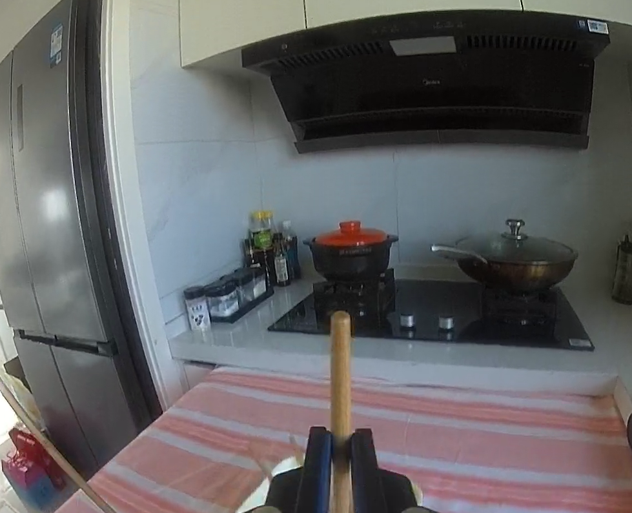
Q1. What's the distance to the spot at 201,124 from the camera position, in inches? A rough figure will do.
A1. From the lens, the spot at 201,124 is about 43 in away.

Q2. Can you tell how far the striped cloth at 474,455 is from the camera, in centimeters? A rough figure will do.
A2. The distance from the camera to the striped cloth at 474,455 is 50 cm.

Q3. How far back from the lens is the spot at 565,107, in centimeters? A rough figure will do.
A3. Along the camera's viewing axis, the spot at 565,107 is 86 cm out.

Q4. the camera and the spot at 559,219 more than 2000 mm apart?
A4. No

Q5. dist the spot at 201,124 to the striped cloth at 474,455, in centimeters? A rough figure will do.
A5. Measured in 3D, the distance from the spot at 201,124 to the striped cloth at 474,455 is 107 cm.

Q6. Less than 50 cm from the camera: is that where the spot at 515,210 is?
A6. No

